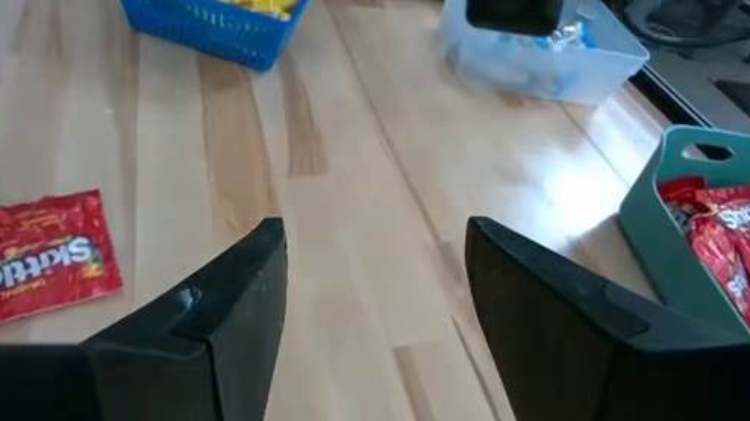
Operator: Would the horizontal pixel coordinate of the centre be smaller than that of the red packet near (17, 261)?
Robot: no
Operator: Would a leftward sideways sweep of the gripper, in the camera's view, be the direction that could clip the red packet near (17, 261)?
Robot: yes
